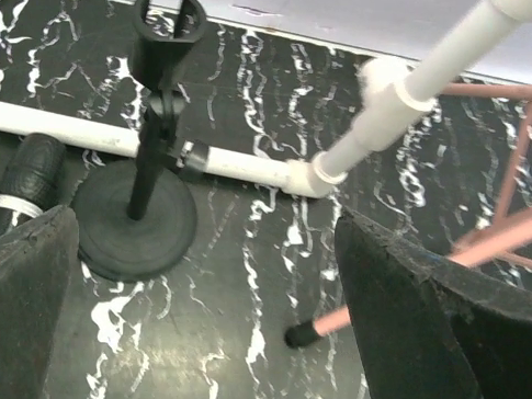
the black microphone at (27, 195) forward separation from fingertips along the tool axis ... 13.6 centimetres
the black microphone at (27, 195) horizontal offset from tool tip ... 14.4 centimetres left
